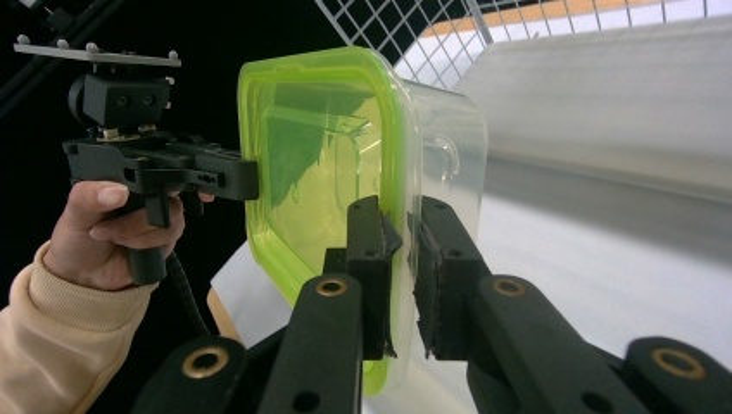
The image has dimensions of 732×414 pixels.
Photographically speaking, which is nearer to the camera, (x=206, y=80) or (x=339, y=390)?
(x=339, y=390)

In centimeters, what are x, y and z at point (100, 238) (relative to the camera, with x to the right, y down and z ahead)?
(-18.9, 2.3, 26.7)

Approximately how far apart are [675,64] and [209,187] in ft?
1.148

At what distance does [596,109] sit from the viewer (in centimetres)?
30.5

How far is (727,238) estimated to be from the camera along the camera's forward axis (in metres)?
0.211

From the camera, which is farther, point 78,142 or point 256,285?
point 256,285

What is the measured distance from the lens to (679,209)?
9.21 inches

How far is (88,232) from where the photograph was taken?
0.268m

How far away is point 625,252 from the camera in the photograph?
0.787 feet

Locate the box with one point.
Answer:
(320, 156)

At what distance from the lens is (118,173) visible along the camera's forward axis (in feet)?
0.759

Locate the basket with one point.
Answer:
(415,30)

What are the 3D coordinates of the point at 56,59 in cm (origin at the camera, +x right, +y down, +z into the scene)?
(-73.2, -34.9, 88.2)

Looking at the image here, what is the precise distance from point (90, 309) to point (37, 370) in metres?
0.065

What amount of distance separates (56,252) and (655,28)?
1.688ft

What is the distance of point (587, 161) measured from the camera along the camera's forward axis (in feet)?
0.941

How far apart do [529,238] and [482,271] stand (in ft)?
0.774

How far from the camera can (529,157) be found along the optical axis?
32.6cm

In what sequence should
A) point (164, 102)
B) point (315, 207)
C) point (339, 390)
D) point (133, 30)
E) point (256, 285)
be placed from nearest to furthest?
point (339, 390), point (315, 207), point (164, 102), point (256, 285), point (133, 30)
